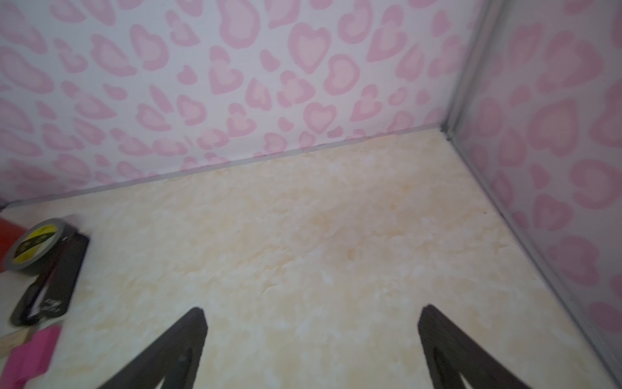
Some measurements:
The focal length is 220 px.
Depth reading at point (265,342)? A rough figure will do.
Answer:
300 millimetres
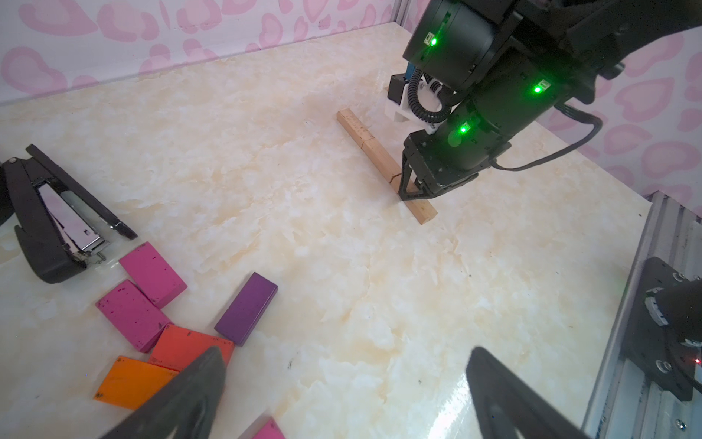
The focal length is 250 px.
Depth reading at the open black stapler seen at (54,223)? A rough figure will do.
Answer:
233 millimetres
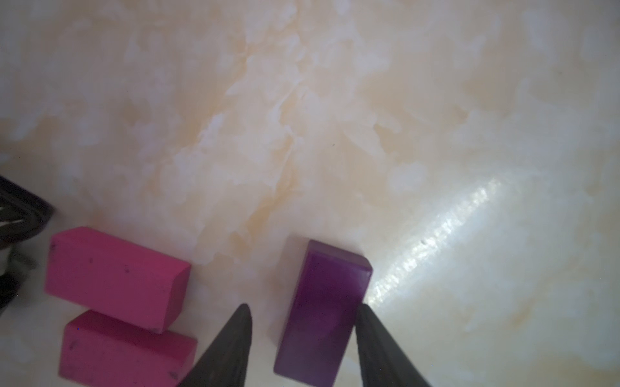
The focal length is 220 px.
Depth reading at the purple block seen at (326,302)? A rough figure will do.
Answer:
96 millimetres
